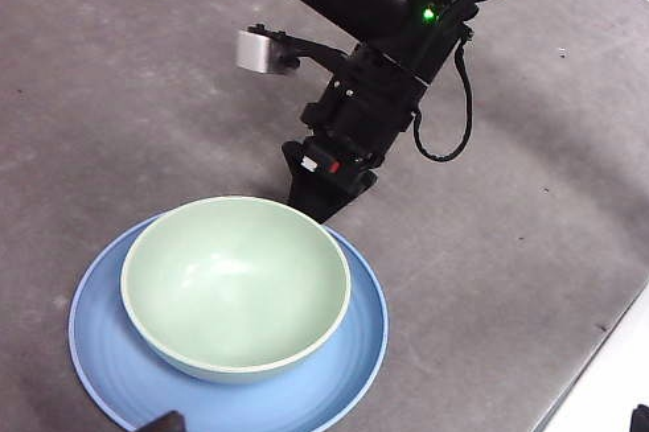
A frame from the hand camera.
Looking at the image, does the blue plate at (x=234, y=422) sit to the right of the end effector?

no

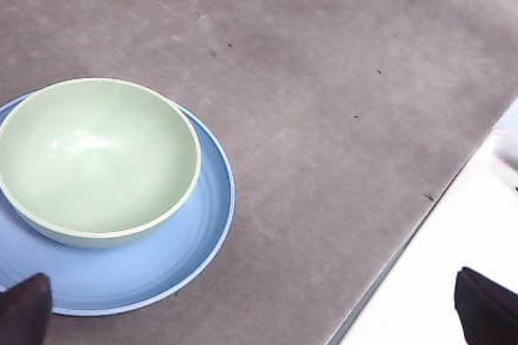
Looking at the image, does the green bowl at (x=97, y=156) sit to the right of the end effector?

no

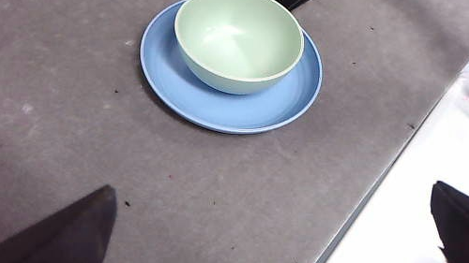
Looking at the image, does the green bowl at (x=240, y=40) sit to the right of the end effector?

no

